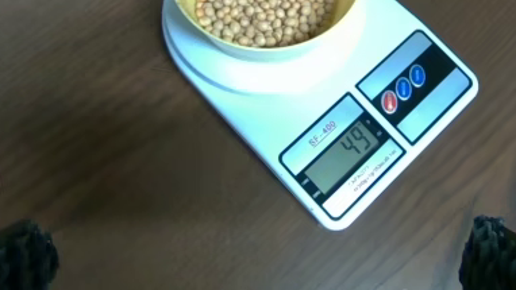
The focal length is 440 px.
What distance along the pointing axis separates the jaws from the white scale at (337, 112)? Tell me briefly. The white scale at (337, 112): 18.7cm.
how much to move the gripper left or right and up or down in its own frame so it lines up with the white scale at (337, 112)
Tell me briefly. Move 5.1cm to the right and 6.7cm down.
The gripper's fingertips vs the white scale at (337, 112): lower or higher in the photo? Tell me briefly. In the photo, the gripper's fingertips appear lower than the white scale at (337, 112).
